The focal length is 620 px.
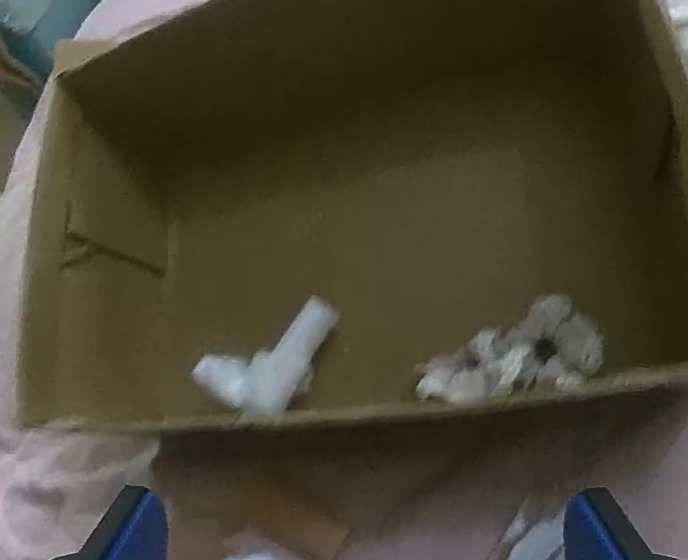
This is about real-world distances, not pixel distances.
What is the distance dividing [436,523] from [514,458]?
0.04 metres

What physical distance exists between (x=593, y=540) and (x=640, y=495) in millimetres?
126

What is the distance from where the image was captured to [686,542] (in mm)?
174

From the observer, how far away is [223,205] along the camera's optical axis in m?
0.35

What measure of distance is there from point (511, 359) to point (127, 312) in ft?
0.66

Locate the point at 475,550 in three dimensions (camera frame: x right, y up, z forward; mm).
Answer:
(50, -102, 214)

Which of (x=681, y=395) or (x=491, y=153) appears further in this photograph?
(x=491, y=153)

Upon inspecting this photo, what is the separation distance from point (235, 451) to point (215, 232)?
127 mm

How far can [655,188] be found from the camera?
251mm

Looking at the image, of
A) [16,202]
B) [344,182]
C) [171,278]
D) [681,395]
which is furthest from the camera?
[16,202]

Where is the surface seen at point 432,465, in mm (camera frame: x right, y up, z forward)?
(37, -76, 244)

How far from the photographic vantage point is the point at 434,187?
0.30 meters

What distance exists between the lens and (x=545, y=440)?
0.23m

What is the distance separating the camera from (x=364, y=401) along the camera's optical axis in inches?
10.76

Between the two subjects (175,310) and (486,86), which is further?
(175,310)

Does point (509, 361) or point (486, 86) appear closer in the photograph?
point (509, 361)

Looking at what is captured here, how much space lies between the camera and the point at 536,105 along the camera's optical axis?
285 millimetres

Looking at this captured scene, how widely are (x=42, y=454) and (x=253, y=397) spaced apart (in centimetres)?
17.0

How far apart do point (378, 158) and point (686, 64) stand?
175mm

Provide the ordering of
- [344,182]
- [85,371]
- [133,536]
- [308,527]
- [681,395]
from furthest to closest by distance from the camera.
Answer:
[344,182]
[85,371]
[308,527]
[681,395]
[133,536]

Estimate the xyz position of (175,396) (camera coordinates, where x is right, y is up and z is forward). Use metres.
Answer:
(-0.093, -0.062, 0.323)

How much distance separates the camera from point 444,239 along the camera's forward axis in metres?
0.29

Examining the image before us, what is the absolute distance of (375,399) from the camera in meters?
0.27
